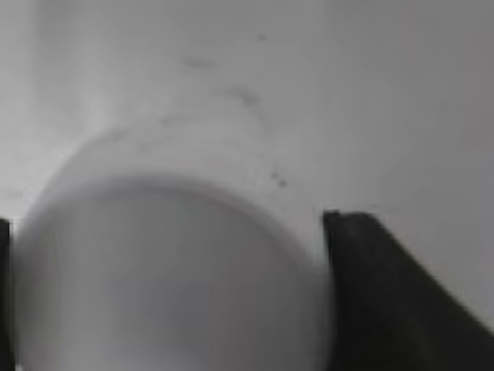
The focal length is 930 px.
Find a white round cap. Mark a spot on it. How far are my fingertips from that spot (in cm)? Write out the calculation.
Where the fingertips would meet: pixel (170, 284), depth ≈ 12.1 cm
White round cap: pixel (171, 324), depth ≈ 10.4 cm
Ahead = object depth - fingertip depth = 10.4 - 12.1 = -1.7 cm
Right of the fingertips ≈ 0.0 cm
Down from the fingertips ≈ 0.1 cm
Straight-line distance = √(ahead² + right² + down²) = √((-1.7)² + 0.0² + 0.1²) = 1.7 cm
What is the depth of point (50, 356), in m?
0.108
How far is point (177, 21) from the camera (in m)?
0.146
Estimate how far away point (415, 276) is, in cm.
9.9
